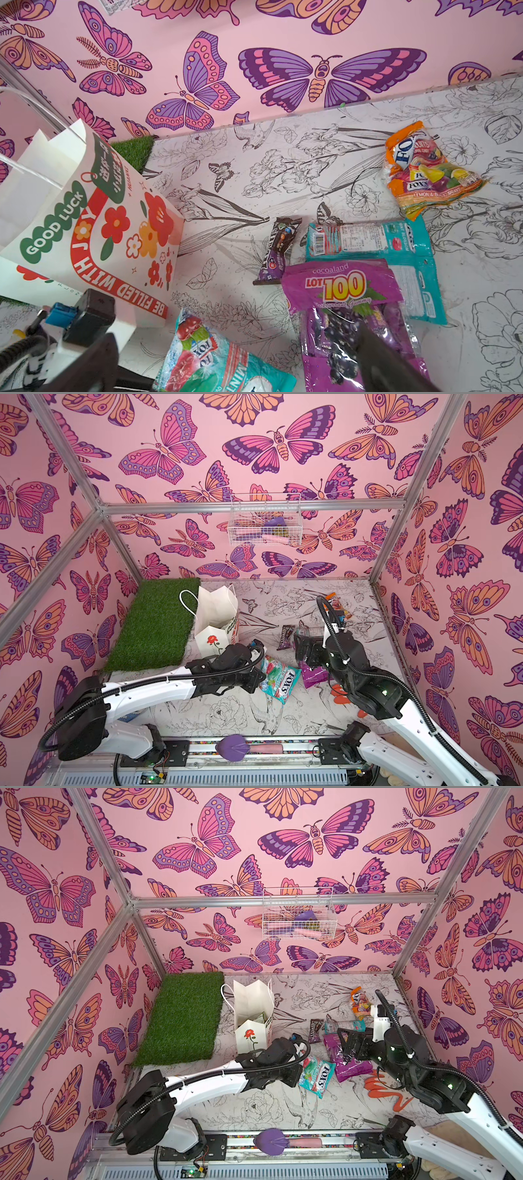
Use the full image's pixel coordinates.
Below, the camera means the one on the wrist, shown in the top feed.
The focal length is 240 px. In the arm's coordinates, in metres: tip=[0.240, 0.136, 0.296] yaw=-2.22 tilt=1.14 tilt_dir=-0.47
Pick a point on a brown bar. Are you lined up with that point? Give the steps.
Brown bar: pixel (282, 251)
Where the gripper would land, going straight down: (310, 386)
Error right in the picture ≈ -0.019 m
Error up in the picture ≈ 0.176 m
Picture right, in the arm's axes = (cos(yaw), sin(yaw)) = (cos(-2.22), sin(-2.22)) = (-0.605, -0.797)
Picture up, in the arm's axes = (-sin(yaw), cos(yaw)) = (0.797, -0.605)
Move = error right × picture right + error up × picture up = -0.019 × (-0.605, -0.797) + 0.176 × (0.797, -0.605) = (0.152, -0.091) m
New position = tip + move = (0.240, 0.136) + (0.152, -0.091) = (0.392, 0.045) m
Length of the move = √(0.152² + (-0.091)²) = 0.177 m
Lined up (within 0.02 m)? 0.177 ≥ 0.02, so no
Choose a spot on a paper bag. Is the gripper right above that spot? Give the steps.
Paper bag: pixel (67, 222)
Where the gripper would land, going straight down: (310, 386)
Error right in the picture ≈ -0.209 m
Error up in the picture ≈ 0.126 m
Picture right, in the arm's axes = (cos(yaw), sin(yaw)) = (cos(-2.22), sin(-2.22)) = (-0.605, -0.797)
Picture up, in the arm's axes = (-sin(yaw), cos(yaw)) = (0.797, -0.605)
Move = error right × picture right + error up × picture up = -0.209 × (-0.605, -0.797) + 0.126 × (0.797, -0.605) = (0.227, 0.090) m
New position = tip + move = (0.240, 0.136) + (0.227, 0.090) = (0.467, 0.226) m
Length of the move = √(0.227² + 0.090²) = 0.244 m
Lined up (within 0.02 m)? 0.244 ≥ 0.02, so no
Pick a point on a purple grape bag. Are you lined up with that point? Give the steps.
Purple grape bag: pixel (334, 339)
Where the gripper would land, going straight down: (310, 386)
Error right in the picture ≈ 0.036 m
Error up in the picture ≈ 0.040 m
Picture right, in the arm's axes = (cos(yaw), sin(yaw)) = (cos(-2.22), sin(-2.22)) = (-0.605, -0.797)
Picture up, in the arm's axes = (-sin(yaw), cos(yaw)) = (0.797, -0.605)
Move = error right × picture right + error up × picture up = 0.036 × (-0.605, -0.797) + 0.040 × (0.797, -0.605) = (0.010, -0.053) m
New position = tip + move = (0.240, 0.136) + (0.010, -0.053) = (0.250, 0.083) m
Length of the move = √(0.010² + (-0.053)²) = 0.054 m
Lined up (within 0.02 m)? 0.054 ≥ 0.02, so no
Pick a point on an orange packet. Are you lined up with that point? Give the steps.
Orange packet: pixel (426, 173)
Where the gripper would land, going straight down: (310, 386)
Error right in the picture ≈ 0.208 m
Error up in the picture ≈ 0.239 m
Picture right, in the arm's axes = (cos(yaw), sin(yaw)) = (cos(-2.22), sin(-2.22)) = (-0.605, -0.797)
Picture up, in the arm's axes = (-sin(yaw), cos(yaw)) = (0.797, -0.605)
Move = error right × picture right + error up × picture up = 0.208 × (-0.605, -0.797) + 0.239 × (0.797, -0.605) = (0.065, -0.310) m
New position = tip + move = (0.240, 0.136) + (0.065, -0.310) = (0.305, -0.174) m
Length of the move = √(0.065² + (-0.310)²) = 0.317 m
Lined up (within 0.02 m)? 0.317 ≥ 0.02, so no
